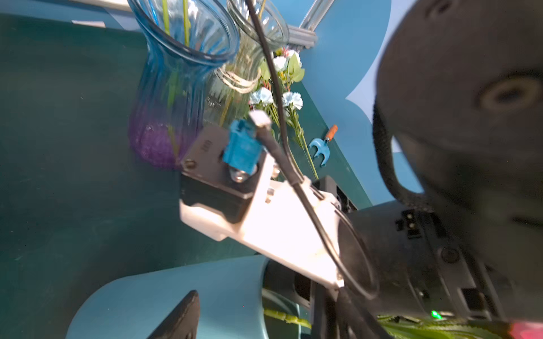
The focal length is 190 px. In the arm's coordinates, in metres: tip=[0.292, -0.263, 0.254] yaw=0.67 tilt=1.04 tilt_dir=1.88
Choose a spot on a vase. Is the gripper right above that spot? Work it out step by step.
Vase: pixel (167, 118)
Spot straight below the gripper: (183, 287)
Error right in the picture ≈ -0.073 m
Error up in the picture ≈ 0.180 m
Picture right, in the arm's axes = (cos(yaw), sin(yaw)) = (cos(0.67), sin(0.67)) = (0.784, 0.621)
Picture up, in the arm's axes = (-sin(yaw), cos(yaw)) = (-0.621, 0.784)
Move = error right * picture right + error up * picture up = -0.073 * (0.784, 0.621) + 0.180 * (-0.621, 0.784) = (-0.169, 0.096) m
Target = tip + move = (0.292, -0.263) + (-0.169, 0.096) = (0.123, -0.167) m
Distance to move = sqrt((-0.169)^2 + 0.096^2) = 0.194 m
Lined up (within 0.02 m)? 0.194 >= 0.02, so no
